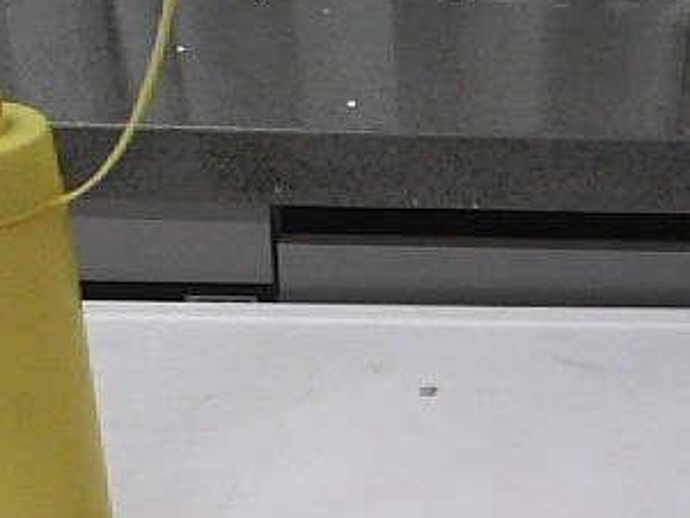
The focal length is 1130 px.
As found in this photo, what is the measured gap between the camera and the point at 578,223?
0.598 m

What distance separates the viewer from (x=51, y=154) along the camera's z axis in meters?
0.331

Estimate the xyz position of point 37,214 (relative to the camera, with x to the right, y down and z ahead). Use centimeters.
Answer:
(-8.3, -1.2, 32.1)

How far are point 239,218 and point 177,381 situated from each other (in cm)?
10.7

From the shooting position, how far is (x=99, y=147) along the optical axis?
1.872 feet

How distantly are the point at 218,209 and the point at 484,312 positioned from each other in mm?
147

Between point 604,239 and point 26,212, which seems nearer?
point 26,212

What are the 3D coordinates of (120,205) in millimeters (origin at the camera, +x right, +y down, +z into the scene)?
(-114, -27, 595)

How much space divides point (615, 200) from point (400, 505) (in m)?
0.207

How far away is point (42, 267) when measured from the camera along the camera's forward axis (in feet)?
1.065

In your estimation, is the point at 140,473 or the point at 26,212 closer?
the point at 26,212

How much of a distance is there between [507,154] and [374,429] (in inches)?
6.12

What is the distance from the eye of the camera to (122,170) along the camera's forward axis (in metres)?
0.573

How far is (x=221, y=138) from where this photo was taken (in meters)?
0.561

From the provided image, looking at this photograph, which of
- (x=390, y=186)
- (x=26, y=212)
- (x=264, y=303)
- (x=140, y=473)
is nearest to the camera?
(x=26, y=212)

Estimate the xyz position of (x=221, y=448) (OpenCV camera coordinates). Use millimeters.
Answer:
(-51, 79, 472)

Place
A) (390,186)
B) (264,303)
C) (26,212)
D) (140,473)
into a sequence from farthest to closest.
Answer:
1. (264,303)
2. (390,186)
3. (140,473)
4. (26,212)

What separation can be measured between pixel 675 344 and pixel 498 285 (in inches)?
3.93

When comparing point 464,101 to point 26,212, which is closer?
point 26,212

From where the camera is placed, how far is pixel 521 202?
1.823ft

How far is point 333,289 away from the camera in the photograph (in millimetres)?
604

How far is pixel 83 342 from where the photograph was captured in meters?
0.349

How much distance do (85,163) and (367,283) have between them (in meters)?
0.152
